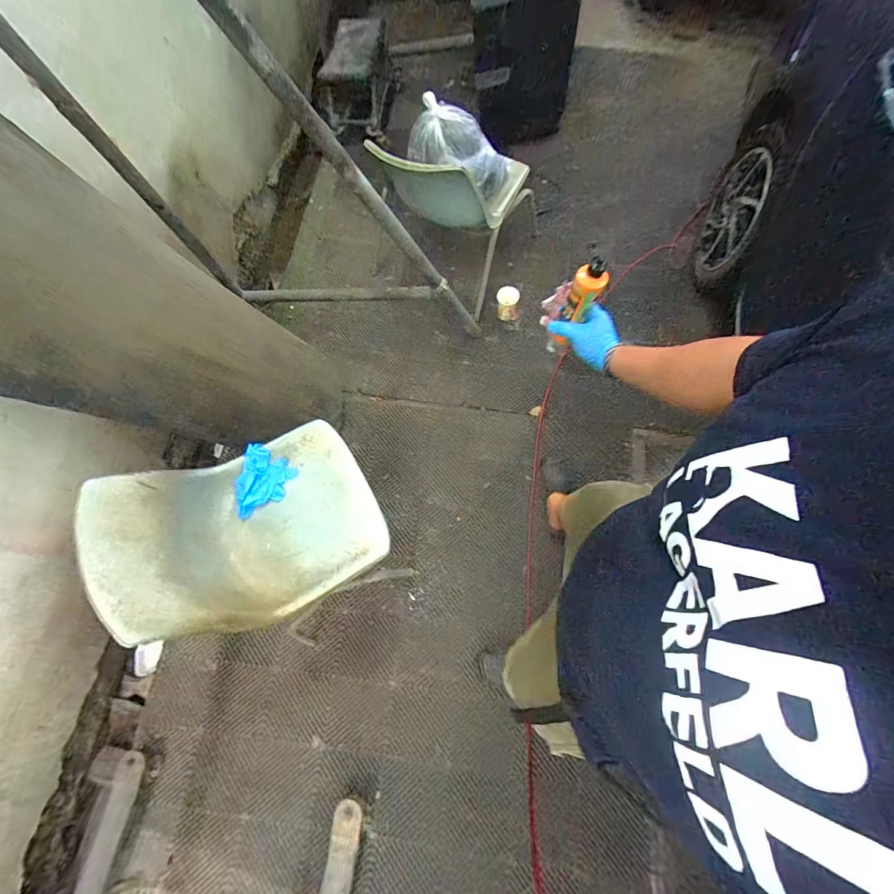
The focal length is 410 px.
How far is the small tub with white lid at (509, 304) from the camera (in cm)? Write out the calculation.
Opposite edges: (508, 285), (508, 322)
Real size ≈ 15.9 cm
Apparent size = 322 − 285 = 37 px
Distance = focal length × real size / apparent size = 410 × 15.9 / 37 = 176.2 cm
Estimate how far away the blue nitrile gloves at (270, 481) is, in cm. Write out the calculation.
Opposite edges: (280, 456), (241, 519)
Real size ≈ 21.0 cm
Apparent size = √((280 − 241)² + (519 − 456)²) = 74 px
Distance = focal length × real size / apparent size = 410 × 21.0 / 74 = 116.4 cm
